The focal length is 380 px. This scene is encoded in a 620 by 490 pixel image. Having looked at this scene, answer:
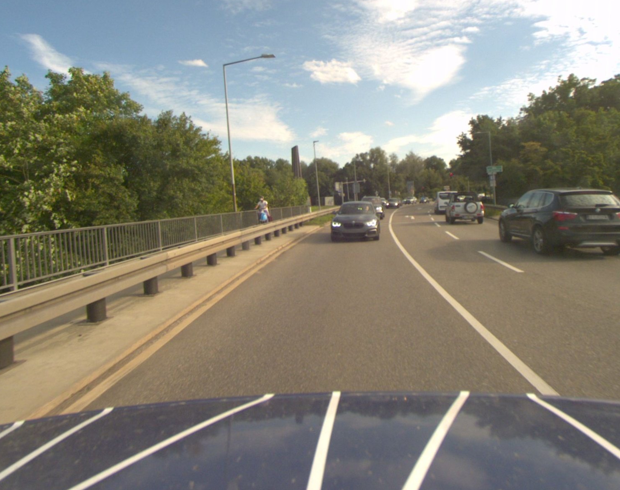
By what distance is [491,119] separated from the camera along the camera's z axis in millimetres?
51176

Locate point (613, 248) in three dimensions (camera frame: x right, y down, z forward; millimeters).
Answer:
(6437, 75, 7648)

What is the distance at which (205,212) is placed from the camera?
22.2m

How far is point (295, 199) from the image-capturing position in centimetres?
3150

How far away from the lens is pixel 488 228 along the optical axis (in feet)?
57.5

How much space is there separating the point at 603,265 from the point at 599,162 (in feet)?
83.7

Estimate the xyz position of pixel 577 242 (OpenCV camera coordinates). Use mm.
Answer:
(5781, -48, 7823)

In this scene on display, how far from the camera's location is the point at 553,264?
8.46 meters

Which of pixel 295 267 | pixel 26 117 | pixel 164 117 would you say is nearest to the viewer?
pixel 295 267

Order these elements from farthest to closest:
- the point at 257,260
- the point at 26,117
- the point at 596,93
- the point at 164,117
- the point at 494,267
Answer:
the point at 596,93
the point at 164,117
the point at 26,117
the point at 257,260
the point at 494,267

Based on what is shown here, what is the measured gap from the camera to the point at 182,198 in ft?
58.2

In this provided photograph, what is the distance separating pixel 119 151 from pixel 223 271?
38.9ft

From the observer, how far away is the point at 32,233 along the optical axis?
16.7 metres

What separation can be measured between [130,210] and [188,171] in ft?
10.5

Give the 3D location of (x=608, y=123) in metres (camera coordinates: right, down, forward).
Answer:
(29.20, -11.75, 33.91)

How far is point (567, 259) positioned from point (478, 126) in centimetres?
5093

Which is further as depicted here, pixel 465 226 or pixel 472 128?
pixel 472 128

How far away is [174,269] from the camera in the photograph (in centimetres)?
653

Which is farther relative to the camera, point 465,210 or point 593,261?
point 465,210

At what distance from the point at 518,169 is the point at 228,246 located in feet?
118

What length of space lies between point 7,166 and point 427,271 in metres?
15.3

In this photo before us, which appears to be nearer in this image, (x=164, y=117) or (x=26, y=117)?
(x=26, y=117)

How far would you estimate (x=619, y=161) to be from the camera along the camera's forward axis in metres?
30.3
